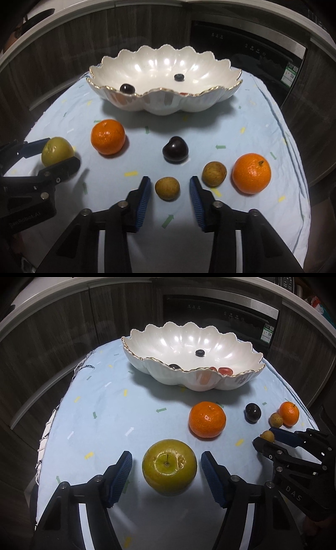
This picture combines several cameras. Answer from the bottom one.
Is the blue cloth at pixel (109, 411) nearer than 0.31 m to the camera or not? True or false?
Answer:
true
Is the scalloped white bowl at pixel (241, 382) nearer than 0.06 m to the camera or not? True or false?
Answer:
false
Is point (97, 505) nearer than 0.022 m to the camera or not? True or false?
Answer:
false
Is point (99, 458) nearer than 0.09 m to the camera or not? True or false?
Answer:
false
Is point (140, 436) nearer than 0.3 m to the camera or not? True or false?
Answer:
true
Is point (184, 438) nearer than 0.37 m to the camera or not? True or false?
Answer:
true
